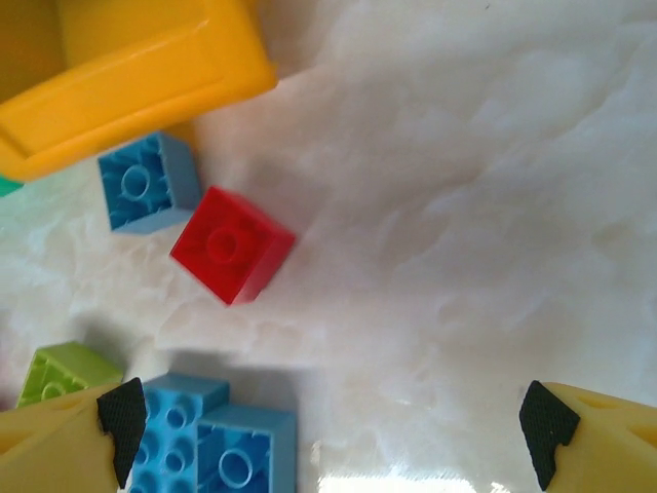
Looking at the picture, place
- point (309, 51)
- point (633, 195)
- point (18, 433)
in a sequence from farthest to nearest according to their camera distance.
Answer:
point (309, 51), point (633, 195), point (18, 433)

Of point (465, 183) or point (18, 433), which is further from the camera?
point (465, 183)

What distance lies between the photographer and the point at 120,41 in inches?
7.35

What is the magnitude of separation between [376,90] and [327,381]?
0.367ft

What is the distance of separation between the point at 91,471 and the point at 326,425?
9.3cm

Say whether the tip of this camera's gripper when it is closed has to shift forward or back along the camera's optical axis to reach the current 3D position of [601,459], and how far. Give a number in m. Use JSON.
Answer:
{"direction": "back", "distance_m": 0.026}

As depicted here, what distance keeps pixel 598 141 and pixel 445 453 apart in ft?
0.383

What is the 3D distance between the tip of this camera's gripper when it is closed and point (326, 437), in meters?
0.070

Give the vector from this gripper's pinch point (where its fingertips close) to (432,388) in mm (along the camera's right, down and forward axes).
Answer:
(36, 13, 49)

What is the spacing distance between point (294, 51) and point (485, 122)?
8.1cm

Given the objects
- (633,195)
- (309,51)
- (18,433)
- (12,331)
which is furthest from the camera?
(12,331)

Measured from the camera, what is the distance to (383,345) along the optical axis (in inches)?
5.84

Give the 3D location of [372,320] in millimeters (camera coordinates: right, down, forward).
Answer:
(16, 26, 150)

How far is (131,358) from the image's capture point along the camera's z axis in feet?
0.600

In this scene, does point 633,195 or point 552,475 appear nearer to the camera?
point 552,475

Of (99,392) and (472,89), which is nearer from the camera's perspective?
(99,392)

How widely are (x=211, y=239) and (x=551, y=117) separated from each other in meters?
0.124

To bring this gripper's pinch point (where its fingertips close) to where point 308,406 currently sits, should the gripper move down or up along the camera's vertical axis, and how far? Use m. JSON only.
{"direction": "down", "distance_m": 0.025}

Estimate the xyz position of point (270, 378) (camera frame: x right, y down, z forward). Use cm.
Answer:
(-2.3, 5.1, 16.2)

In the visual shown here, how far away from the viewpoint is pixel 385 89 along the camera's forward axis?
0.151 meters

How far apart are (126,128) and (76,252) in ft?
0.265

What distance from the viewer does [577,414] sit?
73 millimetres

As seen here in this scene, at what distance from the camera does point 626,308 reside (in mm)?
125

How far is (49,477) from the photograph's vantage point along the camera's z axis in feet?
0.214

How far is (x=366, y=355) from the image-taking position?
0.150 meters

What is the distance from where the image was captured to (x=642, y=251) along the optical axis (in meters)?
0.125

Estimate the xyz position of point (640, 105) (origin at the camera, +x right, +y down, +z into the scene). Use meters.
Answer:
(0.098, -0.046, 0.126)
